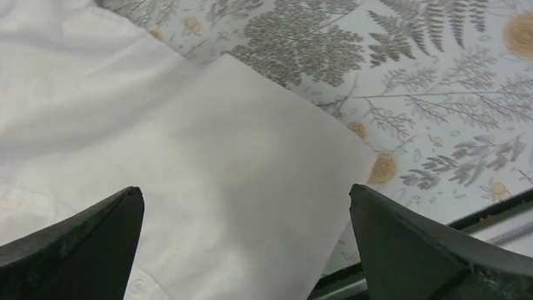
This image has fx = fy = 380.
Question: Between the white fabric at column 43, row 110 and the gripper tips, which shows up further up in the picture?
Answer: The white fabric at column 43, row 110

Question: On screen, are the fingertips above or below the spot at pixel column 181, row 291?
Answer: Above

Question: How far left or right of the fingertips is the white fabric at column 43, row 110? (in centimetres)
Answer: Left by 21cm

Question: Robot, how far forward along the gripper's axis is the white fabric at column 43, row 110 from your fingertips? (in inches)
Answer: About 8in

